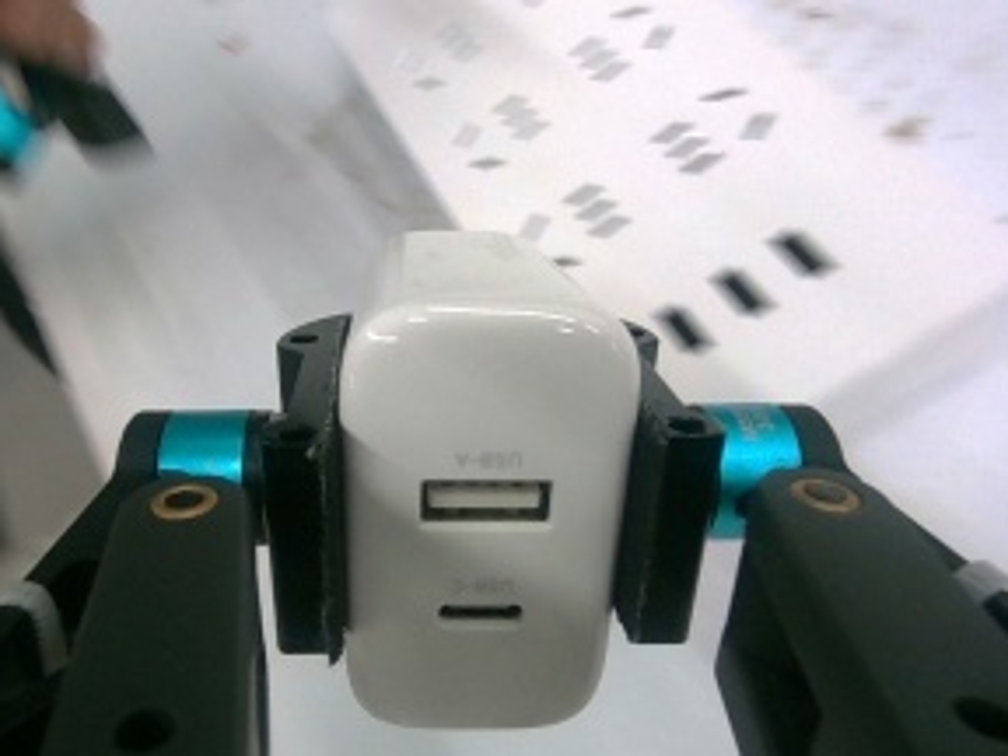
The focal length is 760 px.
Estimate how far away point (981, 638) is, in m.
0.056
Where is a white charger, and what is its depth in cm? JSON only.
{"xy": [488, 386], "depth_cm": 8.2}
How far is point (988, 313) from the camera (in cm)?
14.9
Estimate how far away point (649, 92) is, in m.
0.192
